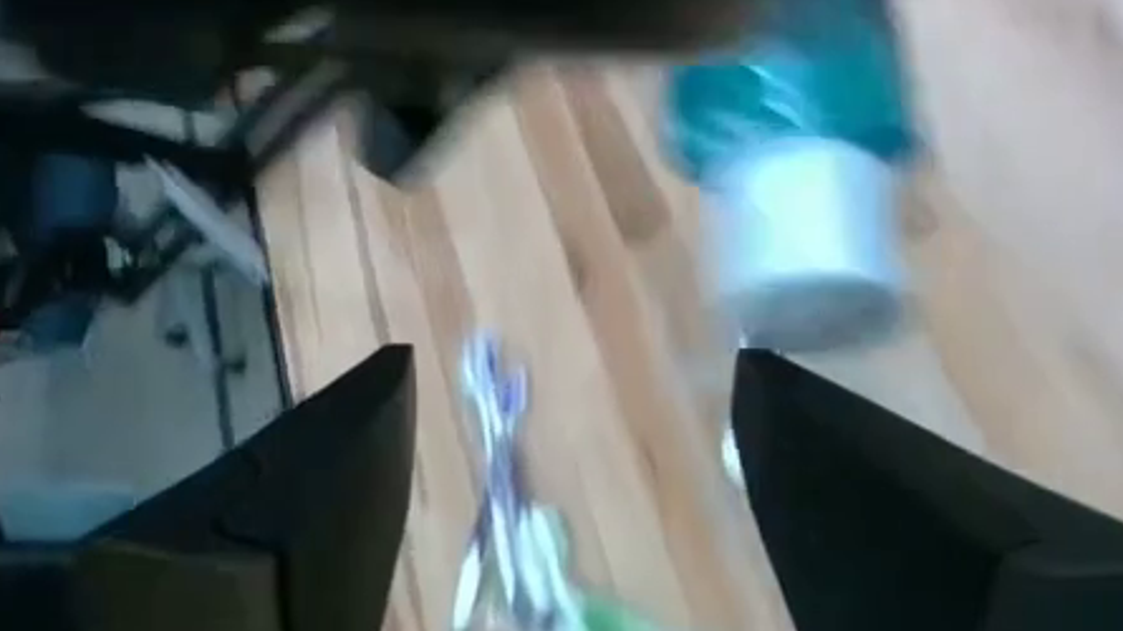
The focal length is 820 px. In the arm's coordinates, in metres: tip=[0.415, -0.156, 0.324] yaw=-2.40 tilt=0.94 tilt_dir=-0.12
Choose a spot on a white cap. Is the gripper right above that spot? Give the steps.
White cap: pixel (808, 253)
Spot straight below the gripper: (1046, 454)
Error right in the image ≈ 0.030 m, after correcting for the viewing angle (in raw pixels, the point is left of the landing spot)
Error up in the image ≈ 0.013 m
Image right, in the arm's axes = (cos(yaw), sin(yaw)) = (cos(-2.40), sin(-2.40)) = (-0.737, -0.675)
Image up, in the arm's axes = (-sin(yaw), cos(yaw)) = (0.675, -0.737)
Move = error right · image right + error up · image up = 0.030 · (-0.737, -0.675) + 0.013 · (0.675, -0.737) = (-0.013, -0.030) m
Target = tip + move = (0.415, -0.156) + (-0.013, -0.030) = (0.402, -0.186) m
Distance to move = √((-0.013)² + (-0.030)²) = 0.033 m
Lined up (within 0.02 m)? 0.033 ≥ 0.02, so no
